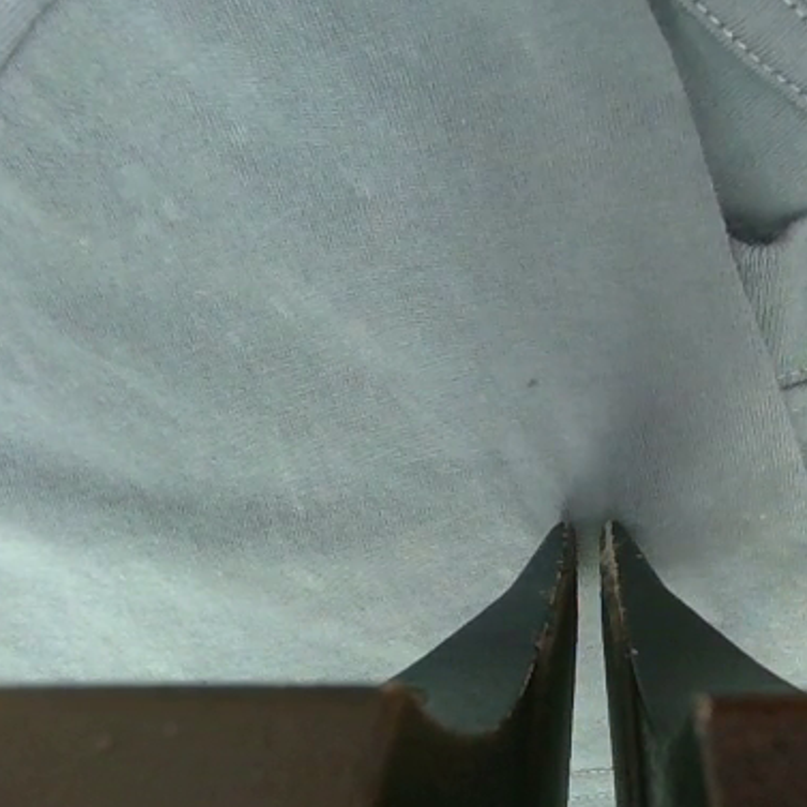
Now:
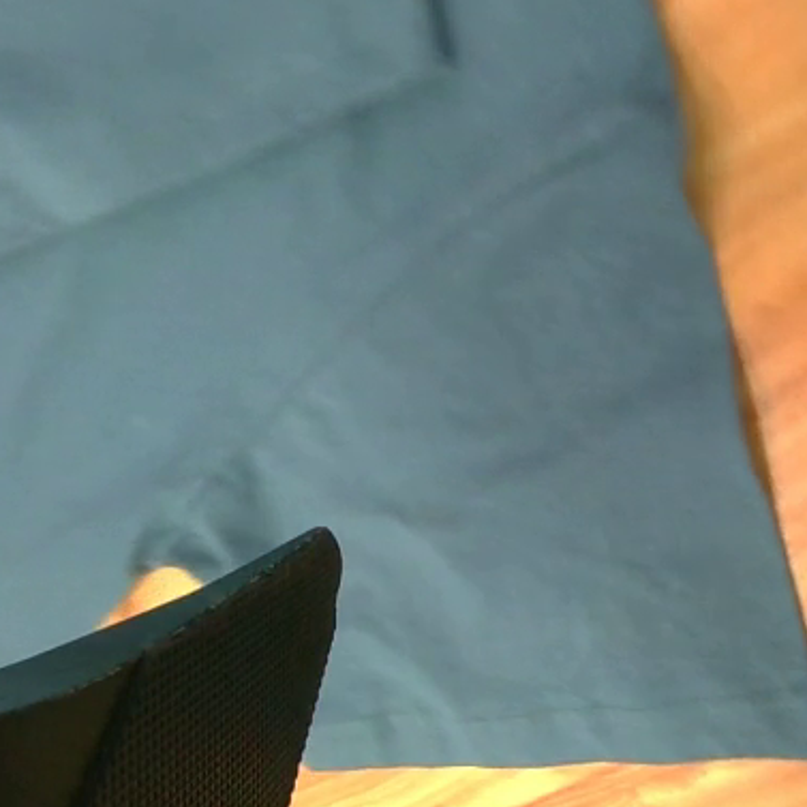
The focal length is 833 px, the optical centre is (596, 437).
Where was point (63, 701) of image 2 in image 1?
on the gripper
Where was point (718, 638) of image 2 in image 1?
out of view
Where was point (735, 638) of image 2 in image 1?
out of view
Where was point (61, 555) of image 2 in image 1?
out of view
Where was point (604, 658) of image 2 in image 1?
out of view
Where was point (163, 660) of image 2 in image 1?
on the gripper
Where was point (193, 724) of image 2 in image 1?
on the gripper
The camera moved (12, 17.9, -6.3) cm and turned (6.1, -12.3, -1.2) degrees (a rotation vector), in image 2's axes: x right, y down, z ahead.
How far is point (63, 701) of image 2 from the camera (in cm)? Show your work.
In image 1: it moves with the camera, so can't triangulate
Estimated depth ≈ 7.4 cm
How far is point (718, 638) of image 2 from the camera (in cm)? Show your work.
In image 1: out of view, so can't triangulate
Estimated depth ≈ 24.1 cm
